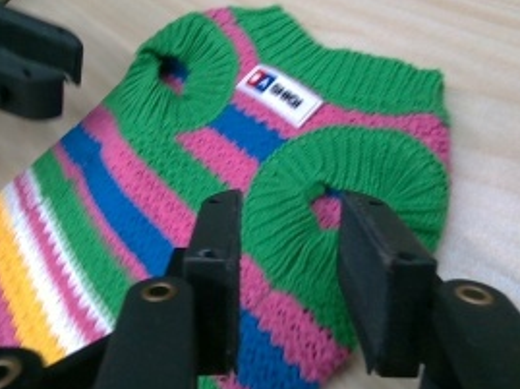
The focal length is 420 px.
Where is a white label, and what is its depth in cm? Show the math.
Position in the image: (265, 84)
Edges: (270, 107), (290, 78)
Span in the image = sqrt((290 - 270)**2 + (107 - 78)**2) = 35 px
Real span ~ 1.4 cm
Distance = focal length * real span / span in the image = 420 * 1.4 / 35 = 16.8 cm
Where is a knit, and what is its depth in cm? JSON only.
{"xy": [22, 283], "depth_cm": 16.8}
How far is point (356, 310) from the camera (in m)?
0.088
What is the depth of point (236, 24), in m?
0.191
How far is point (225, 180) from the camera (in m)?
0.158
